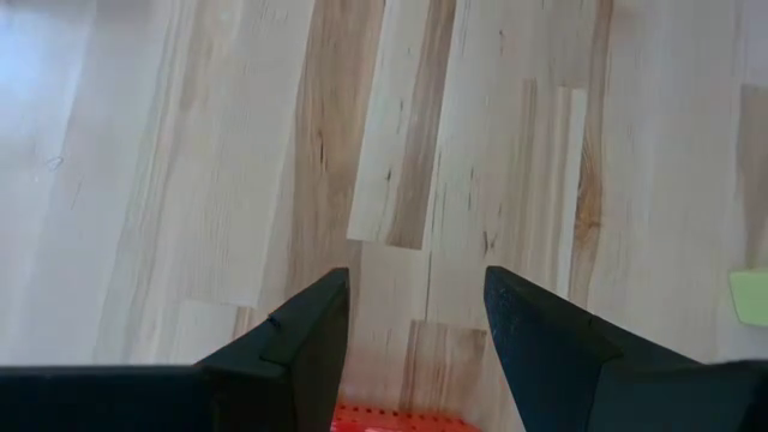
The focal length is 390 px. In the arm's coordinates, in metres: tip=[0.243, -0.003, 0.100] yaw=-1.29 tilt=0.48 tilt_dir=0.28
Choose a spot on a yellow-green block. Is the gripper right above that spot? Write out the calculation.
Yellow-green block: pixel (748, 281)
Where the gripper would land: (404, 279)
Gap right in the image ≈ 0.192 m
Gap up in the image ≈ -0.001 m
Image right, in the arm's axes = (cos(yaw), sin(yaw)) = (cos(-1.29), sin(-1.29)) = (0.277, -0.961)
Image up, in the arm's axes = (-sin(yaw), cos(yaw)) = (0.961, 0.277)
Move = gap right × image right + gap up × image up = 0.192 × (0.277, -0.961) + (-0.001) × (0.961, 0.277) = (0.052, -0.185) m
Goal = tip + move = (0.243, -0.003) + (0.052, -0.185) = (0.295, -0.188) m
Distance to move = √(0.052² + (-0.185)²) = 0.192 m
Lined up (within 0.02 m)? 0.192 ≥ 0.02, so no
